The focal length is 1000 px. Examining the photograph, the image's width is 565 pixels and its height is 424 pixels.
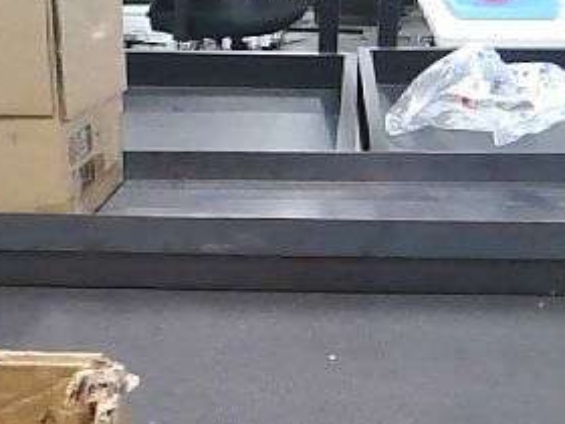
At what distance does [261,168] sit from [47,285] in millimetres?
311

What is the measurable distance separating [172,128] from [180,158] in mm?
435

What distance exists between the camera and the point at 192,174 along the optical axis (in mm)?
1116

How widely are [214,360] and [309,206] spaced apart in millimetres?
294

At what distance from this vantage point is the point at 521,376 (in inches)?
30.20

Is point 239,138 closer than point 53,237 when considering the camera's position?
No

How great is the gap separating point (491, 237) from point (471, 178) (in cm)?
27.8

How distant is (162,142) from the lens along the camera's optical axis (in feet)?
4.860

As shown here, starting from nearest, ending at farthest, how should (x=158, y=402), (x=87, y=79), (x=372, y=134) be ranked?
(x=158, y=402) → (x=87, y=79) → (x=372, y=134)

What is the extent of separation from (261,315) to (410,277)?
0.138 m

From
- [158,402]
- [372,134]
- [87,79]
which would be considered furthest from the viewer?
[372,134]

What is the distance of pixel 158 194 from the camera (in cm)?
106.3

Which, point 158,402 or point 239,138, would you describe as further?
point 239,138

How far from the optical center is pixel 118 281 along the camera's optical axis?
0.896 meters

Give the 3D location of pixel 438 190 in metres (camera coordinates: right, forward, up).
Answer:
(0.172, 1.106, 0.023)

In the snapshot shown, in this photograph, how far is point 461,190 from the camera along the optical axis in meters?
1.106

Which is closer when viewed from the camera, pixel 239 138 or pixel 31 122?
pixel 31 122

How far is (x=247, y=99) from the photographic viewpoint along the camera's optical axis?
1.679 meters

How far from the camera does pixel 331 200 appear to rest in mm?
1069

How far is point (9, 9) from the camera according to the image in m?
0.839

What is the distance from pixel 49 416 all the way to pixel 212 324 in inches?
16.62

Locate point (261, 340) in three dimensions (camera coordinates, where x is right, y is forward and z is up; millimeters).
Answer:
(-17, 818, -106)

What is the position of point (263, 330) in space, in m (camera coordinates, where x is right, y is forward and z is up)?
(-0.016, 0.831, -0.099)
